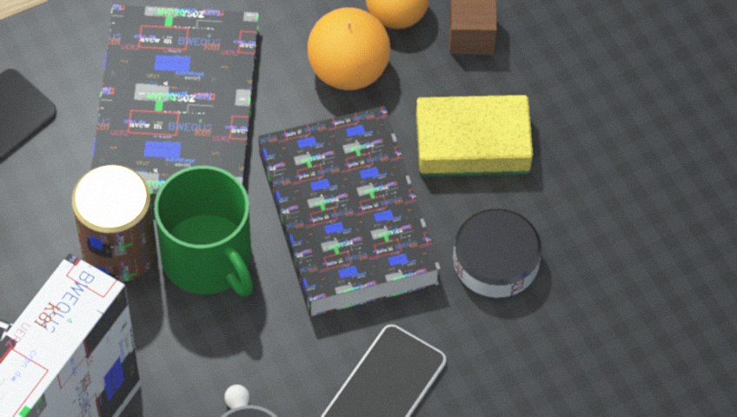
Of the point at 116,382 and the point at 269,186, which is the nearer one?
the point at 116,382

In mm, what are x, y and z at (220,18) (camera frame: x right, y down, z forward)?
(-153, -196, 2427)

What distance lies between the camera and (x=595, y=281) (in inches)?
91.14

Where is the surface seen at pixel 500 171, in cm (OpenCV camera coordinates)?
(13.3, -3.7, 236.7)

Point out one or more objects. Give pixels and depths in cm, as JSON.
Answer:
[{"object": "can", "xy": [497, 253], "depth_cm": 228.8}, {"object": "block", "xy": [472, 26], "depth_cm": 240.4}]

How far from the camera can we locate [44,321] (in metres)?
2.048

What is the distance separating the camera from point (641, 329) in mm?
2290

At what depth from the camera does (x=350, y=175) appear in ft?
7.639

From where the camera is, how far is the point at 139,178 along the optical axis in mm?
2236

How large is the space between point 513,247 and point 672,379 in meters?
0.200

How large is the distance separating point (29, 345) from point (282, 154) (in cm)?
40.5

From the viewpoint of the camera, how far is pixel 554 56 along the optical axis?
2442mm

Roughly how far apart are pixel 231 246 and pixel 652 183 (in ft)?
1.449

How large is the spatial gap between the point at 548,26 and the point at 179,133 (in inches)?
16.08

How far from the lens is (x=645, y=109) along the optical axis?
241.2 cm

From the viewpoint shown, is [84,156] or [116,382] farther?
[84,156]

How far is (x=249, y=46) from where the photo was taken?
2.411 m
